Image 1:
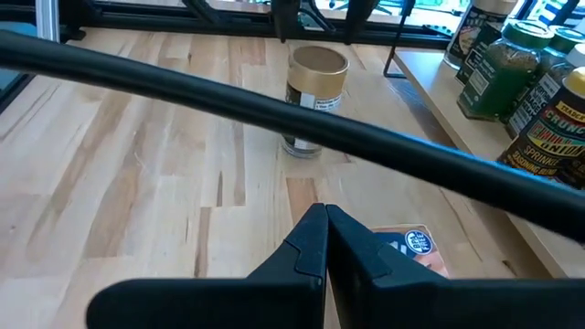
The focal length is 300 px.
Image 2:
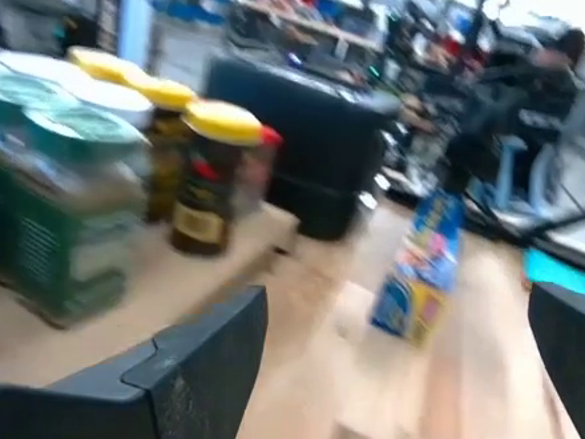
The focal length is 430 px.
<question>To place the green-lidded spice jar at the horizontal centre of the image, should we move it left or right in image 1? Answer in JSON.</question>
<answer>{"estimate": "left"}</answer>
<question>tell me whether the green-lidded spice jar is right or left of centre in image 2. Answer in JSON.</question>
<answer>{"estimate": "left"}</answer>
